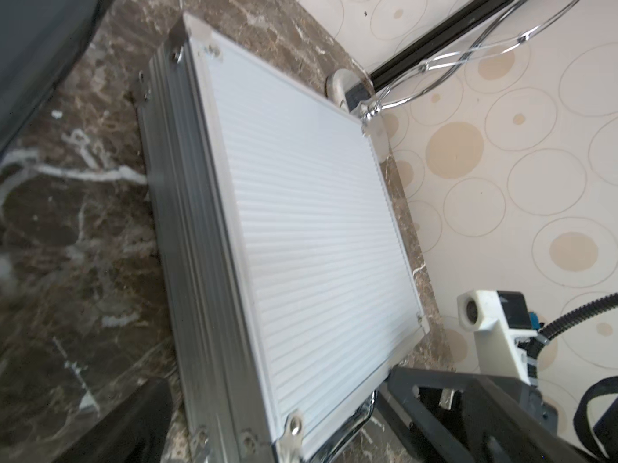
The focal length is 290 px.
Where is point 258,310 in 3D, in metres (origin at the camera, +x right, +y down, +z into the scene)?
(-0.022, 0.032, 0.130)

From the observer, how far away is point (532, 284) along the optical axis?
1.596 feet

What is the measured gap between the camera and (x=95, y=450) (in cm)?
6.6

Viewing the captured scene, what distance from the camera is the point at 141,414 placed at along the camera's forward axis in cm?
8.0

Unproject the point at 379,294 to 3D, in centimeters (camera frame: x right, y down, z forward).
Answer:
(5.3, 4.4, 21.9)

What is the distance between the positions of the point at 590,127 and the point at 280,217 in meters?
0.56

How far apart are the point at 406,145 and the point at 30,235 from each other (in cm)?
63.1

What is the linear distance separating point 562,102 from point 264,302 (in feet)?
1.96

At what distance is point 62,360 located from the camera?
4.90 inches

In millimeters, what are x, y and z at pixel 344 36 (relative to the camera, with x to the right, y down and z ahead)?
(68, -347, 552)

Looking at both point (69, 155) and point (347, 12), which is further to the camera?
point (347, 12)

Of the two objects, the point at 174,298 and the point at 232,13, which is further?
the point at 232,13

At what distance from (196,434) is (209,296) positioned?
0.216ft

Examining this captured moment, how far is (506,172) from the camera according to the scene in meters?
0.52

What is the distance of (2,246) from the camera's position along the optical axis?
0.396 ft

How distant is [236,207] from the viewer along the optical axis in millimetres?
139

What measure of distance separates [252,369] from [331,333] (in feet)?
0.18

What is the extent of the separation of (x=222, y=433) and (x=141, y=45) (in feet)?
0.74

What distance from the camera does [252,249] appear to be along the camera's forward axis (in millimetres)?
138

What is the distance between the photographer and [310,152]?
0.665 feet

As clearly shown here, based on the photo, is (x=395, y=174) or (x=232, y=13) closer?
(x=232, y=13)

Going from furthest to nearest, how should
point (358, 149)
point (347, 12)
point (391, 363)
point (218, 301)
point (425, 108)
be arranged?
point (425, 108) → point (347, 12) → point (358, 149) → point (391, 363) → point (218, 301)

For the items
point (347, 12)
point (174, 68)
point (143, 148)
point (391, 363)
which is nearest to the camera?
point (174, 68)
